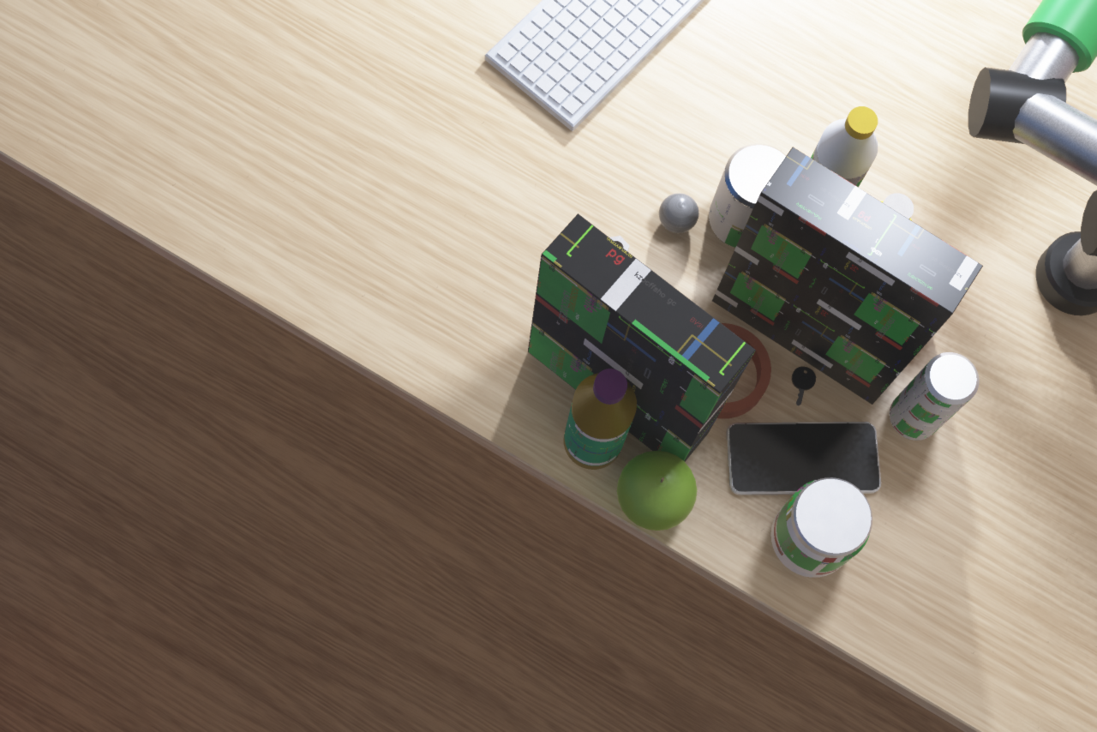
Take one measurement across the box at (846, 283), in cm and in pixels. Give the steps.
True size ≈ 19.9 cm
Edge pixels: (747, 221), (931, 337)
Size in the image = √((931 − 747)² + (337 − 221)²) = 218 px
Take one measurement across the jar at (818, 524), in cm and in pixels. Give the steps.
True size ≈ 7.9 cm
Edge pixels: (791, 497), (851, 557)
Size in the image = √((851 − 791)² + (557 − 497)²) = 85 px
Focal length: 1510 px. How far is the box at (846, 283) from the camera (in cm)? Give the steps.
Distance = focal length × true size ÷ size in the image = 1510 × 19.9 ÷ 218 = 137.8 cm
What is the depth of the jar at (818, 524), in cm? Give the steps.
Distance = focal length × true size ÷ size in the image = 1510 × 7.9 ÷ 85 = 140.3 cm
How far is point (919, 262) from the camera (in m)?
1.34
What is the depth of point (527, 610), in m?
2.32
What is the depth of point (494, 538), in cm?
235.0
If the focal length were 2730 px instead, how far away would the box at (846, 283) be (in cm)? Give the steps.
Distance = focal length × true size ÷ size in the image = 2730 × 19.9 ÷ 218 = 249.2 cm
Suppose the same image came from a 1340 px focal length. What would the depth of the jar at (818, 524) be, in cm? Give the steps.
Distance = focal length × true size ÷ size in the image = 1340 × 7.9 ÷ 85 = 124.5 cm
